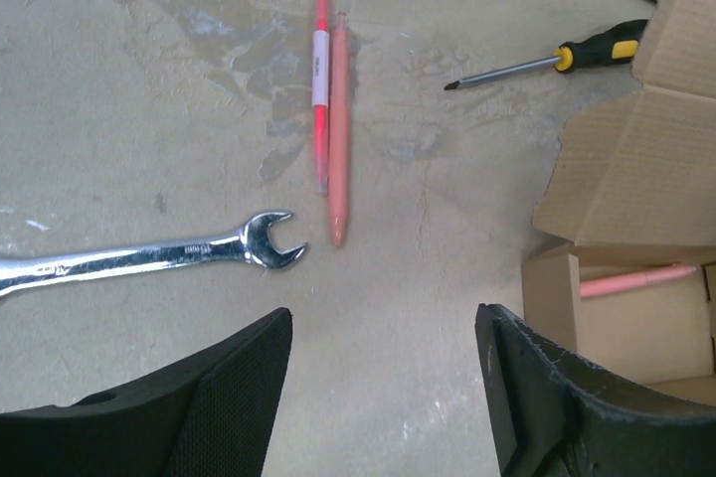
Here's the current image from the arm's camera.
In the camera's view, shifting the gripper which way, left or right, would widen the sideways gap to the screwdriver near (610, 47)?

left

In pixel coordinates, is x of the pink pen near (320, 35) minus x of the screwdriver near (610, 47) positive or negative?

negative

